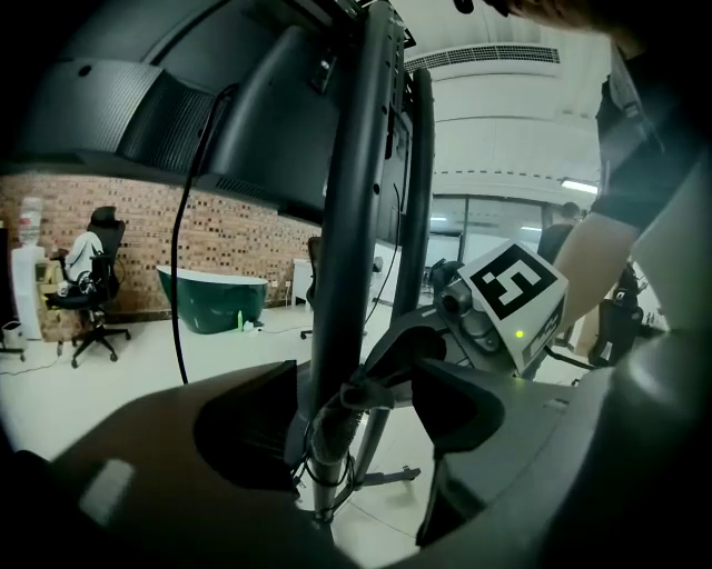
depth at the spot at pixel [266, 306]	97.9 inches
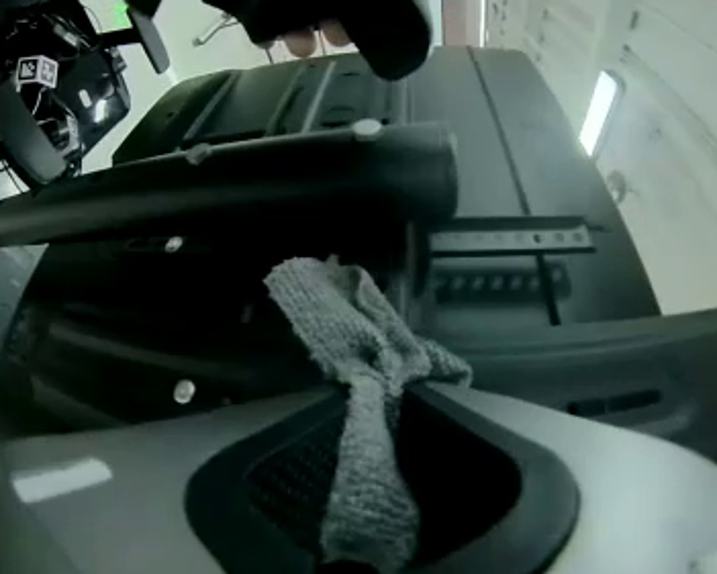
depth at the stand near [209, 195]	5.8 inches
